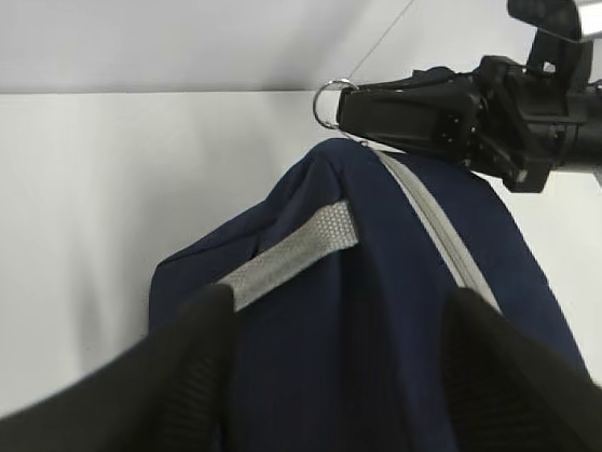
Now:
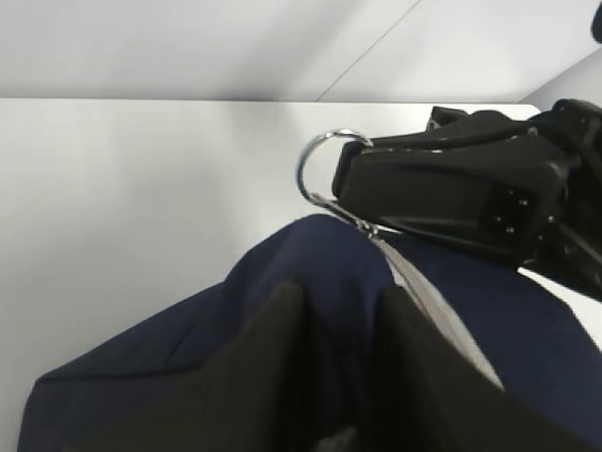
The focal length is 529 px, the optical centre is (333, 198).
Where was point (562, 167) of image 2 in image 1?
[476, 96]
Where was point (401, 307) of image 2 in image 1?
on the gripper
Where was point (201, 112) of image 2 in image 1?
[249, 96]
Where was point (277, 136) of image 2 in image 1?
[309, 112]
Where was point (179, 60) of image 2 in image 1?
[232, 56]
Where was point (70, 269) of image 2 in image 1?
[167, 203]
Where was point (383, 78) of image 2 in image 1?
[395, 62]
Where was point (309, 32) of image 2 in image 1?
[328, 28]
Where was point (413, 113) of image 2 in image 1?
hidden
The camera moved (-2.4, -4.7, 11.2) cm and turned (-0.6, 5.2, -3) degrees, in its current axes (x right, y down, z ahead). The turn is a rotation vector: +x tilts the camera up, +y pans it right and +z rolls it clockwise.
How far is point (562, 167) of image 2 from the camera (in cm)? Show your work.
In image 1: (476, 96)
Lens distortion: small
With the camera's turn undone = (476, 96) rotated by (0.6, -5.2, 3) degrees = (431, 99)
Parallax in x = 431 − 562 = -131 px
Pixels from centre = 431 − 333 = 98 px
Depth = (focal length × move right − pixels from centre × move ahead) / parallax = (529 × (-2.4) − 98 × 11.2) / (-131) = (-1269.6 − 1097.6) / (-131) = -2367.2 / (-131) = 18.1 cm
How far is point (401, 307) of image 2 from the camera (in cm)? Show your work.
In image 1: it moves with the camera, so can't triangulate
Depth ≈ 10.4 cm
